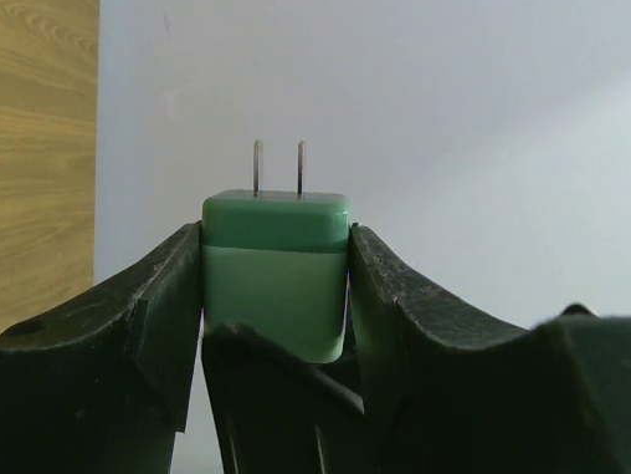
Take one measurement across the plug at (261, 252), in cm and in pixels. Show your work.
Physical size ~ 3.8 cm
Edge pixels: (203, 251), (347, 255)
Size in the image = sqrt((347 - 203)**2 + (255 - 251)**2) = 144 px
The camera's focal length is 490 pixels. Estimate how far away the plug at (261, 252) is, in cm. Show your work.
Depth = focal length * physical size / size in the image = 490 * 3.8 / 144 = 12.9 cm
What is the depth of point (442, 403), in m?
0.055
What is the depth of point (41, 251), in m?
0.503
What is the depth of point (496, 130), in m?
0.650
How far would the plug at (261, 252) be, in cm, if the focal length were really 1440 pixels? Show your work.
Depth = focal length * physical size / size in the image = 1440 * 3.8 / 144 = 38.0 cm
